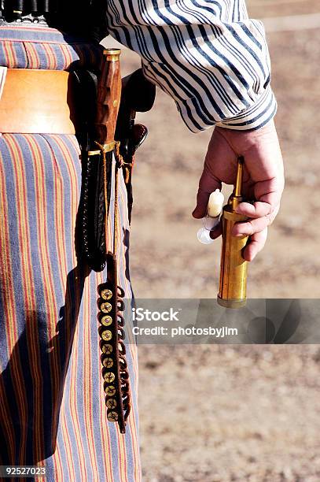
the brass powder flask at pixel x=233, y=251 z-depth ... 1.3 m.
